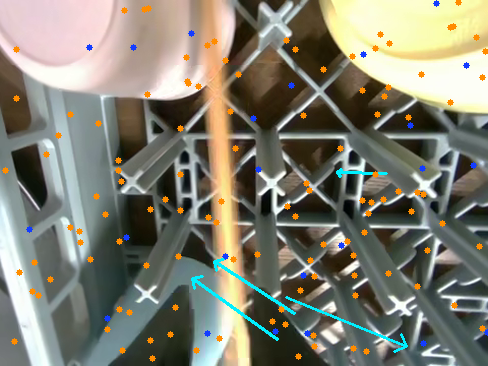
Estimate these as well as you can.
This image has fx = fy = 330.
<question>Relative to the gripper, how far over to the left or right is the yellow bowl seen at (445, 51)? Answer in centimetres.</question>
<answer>6.7 right</answer>
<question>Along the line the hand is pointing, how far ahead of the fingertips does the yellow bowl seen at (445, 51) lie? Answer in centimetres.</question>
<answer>3.3</answer>
